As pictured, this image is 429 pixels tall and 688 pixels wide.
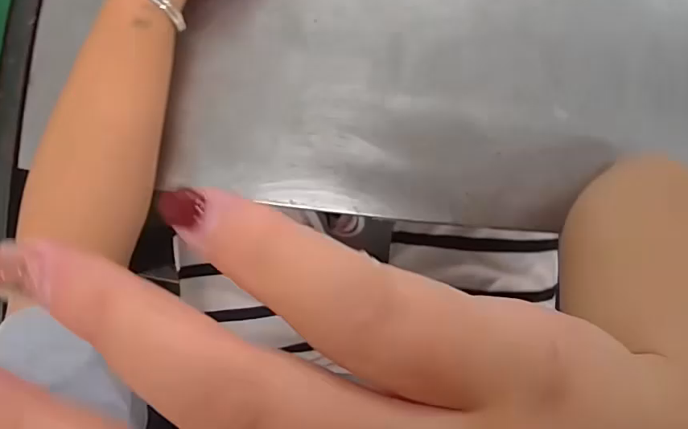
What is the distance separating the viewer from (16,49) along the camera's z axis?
0.355 m

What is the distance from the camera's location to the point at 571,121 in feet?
1.061

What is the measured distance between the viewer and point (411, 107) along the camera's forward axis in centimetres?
33.6

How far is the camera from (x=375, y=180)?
34.2cm

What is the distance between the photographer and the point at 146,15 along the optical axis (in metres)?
0.286

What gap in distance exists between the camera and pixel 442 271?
46.7 centimetres

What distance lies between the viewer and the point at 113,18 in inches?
11.14

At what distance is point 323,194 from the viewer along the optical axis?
0.343 meters
